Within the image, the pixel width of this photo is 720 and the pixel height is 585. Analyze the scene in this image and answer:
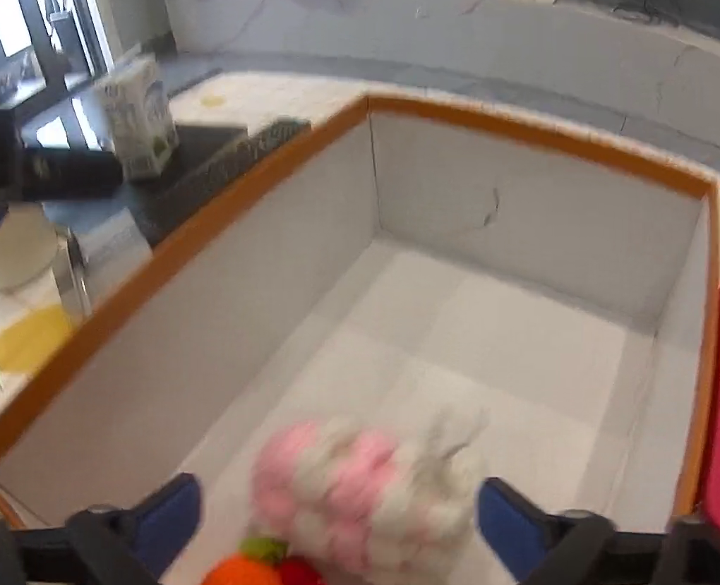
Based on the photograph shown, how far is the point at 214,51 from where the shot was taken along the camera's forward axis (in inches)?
87.48

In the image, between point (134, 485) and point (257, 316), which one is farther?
point (257, 316)

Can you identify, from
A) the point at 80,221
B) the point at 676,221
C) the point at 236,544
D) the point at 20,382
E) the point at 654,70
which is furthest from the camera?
the point at 654,70

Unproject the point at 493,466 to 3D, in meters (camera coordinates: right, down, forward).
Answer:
(0.067, 0.085, 0.246)

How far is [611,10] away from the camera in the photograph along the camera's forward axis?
1380mm

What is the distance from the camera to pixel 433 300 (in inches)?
13.11

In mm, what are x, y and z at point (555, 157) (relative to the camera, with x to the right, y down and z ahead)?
(108, -77, 274)

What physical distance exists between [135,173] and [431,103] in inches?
12.62

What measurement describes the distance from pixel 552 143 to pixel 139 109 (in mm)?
357

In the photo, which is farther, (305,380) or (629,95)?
(629,95)

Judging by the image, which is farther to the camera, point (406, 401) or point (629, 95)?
point (629, 95)

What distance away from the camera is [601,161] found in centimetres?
26.0

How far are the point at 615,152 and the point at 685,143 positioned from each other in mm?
1438

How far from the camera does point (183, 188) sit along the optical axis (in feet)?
1.492

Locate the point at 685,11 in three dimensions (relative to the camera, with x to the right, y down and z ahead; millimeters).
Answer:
(1067, -968, 1329)

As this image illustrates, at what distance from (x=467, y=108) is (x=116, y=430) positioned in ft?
0.815

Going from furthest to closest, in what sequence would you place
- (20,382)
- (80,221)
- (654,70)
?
(654,70)
(80,221)
(20,382)

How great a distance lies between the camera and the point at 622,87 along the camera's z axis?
4.667 feet

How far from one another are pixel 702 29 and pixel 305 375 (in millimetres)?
1810

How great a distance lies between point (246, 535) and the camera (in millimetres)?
228

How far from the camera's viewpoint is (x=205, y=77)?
1986 millimetres

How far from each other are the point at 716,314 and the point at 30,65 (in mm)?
3301

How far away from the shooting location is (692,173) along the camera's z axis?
23.2 centimetres
